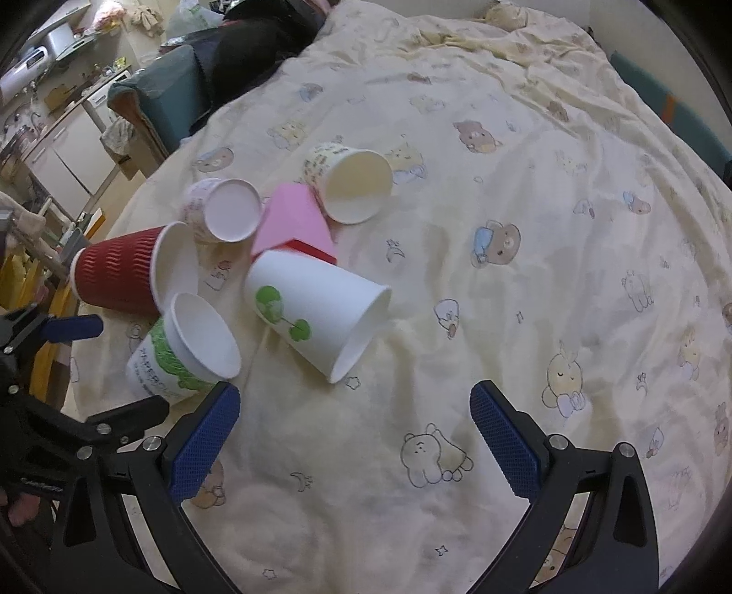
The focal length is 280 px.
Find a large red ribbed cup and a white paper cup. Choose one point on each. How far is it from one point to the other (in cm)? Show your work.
Large red ribbed cup: pixel (133, 273), depth ≈ 16.7 cm
White paper cup: pixel (329, 312), depth ≈ 15.3 cm
Difference in the image plane ≈ 15.9 cm
Depth difference = 16.7 − 15.3 = 1.4 cm
Straight-line distance = √(difference in the image plane² + depth difference²) = √(15.9² + 1.4²) = 16.0 cm
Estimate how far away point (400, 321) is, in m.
0.209
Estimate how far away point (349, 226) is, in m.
0.254
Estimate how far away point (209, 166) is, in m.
0.275
